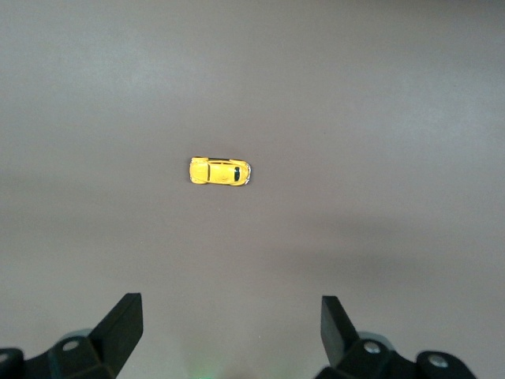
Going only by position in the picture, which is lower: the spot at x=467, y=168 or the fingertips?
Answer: the fingertips
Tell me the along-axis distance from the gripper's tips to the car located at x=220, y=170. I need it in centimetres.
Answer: 37.6
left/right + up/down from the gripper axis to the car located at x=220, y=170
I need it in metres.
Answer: left: 0.044 and up: 0.051
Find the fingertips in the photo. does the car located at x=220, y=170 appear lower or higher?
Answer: higher
